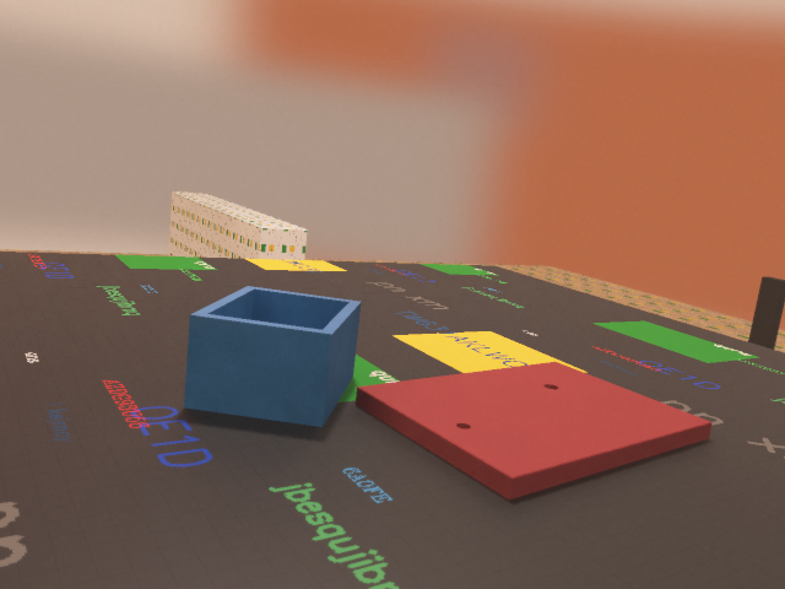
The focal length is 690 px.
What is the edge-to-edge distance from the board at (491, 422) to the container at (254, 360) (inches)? 0.4
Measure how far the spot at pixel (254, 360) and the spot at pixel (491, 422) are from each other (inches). 4.9
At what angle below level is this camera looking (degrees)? 11
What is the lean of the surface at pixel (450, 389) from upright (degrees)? 90
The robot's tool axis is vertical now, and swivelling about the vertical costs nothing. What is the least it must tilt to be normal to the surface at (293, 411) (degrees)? 90
